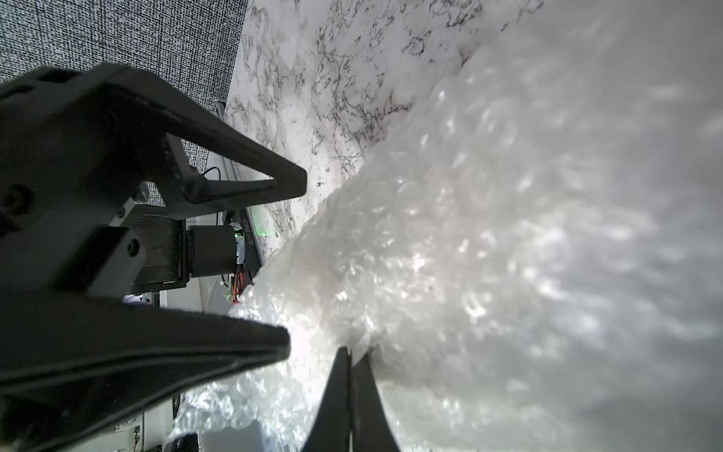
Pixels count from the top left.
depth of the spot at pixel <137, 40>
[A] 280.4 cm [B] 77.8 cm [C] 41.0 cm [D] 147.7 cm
[C] 41.0 cm
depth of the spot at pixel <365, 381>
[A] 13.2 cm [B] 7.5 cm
[B] 7.5 cm
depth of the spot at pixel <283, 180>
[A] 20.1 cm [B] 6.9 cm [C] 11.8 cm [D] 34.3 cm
[C] 11.8 cm
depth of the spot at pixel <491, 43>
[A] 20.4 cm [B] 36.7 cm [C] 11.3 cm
[C] 11.3 cm
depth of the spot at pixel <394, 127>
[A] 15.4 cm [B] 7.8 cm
[A] 15.4 cm
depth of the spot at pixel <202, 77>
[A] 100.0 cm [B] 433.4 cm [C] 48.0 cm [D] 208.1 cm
[C] 48.0 cm
